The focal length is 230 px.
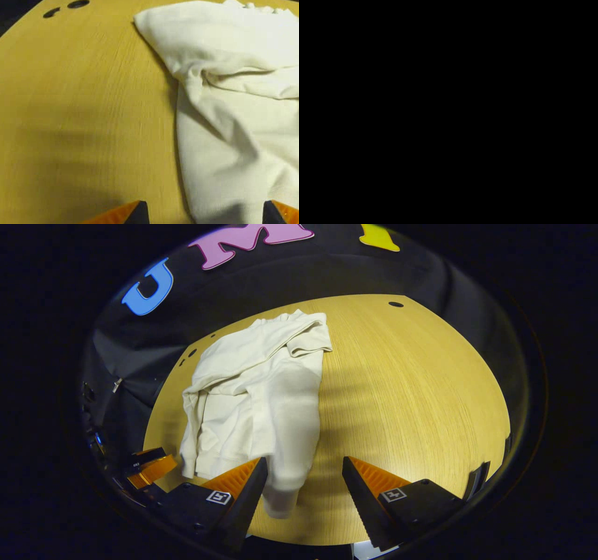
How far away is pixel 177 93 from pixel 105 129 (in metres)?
0.098

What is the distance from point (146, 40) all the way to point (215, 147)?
0.232m

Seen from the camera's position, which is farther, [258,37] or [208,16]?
[208,16]

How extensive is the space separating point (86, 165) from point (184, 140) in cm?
10.4

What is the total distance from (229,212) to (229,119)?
0.102 metres

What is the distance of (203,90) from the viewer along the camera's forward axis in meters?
0.254

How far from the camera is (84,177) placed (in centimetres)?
21.2

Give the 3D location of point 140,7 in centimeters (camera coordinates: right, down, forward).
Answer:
(-3.2, -25.4, 45.0)

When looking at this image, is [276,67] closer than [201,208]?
No

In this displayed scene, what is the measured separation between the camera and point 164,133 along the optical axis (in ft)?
0.782

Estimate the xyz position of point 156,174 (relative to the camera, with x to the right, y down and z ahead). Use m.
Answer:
(0.005, 0.067, 0.209)

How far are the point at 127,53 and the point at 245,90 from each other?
0.183 metres

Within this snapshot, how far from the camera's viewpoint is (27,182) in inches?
8.30

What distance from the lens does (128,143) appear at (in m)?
0.234

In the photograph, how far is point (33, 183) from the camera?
210 mm

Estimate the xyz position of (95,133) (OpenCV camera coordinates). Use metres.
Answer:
(-0.060, 0.027, 0.245)

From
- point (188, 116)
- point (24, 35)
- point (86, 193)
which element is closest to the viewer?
point (86, 193)

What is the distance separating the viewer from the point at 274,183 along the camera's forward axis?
180 mm

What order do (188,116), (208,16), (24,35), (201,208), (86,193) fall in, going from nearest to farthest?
(201,208), (86,193), (188,116), (208,16), (24,35)

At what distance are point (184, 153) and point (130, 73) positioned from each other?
5.94 inches

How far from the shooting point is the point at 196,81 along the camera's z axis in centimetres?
24.1

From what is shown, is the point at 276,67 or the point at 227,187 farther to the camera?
the point at 276,67

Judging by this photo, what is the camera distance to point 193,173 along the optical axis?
0.642 feet
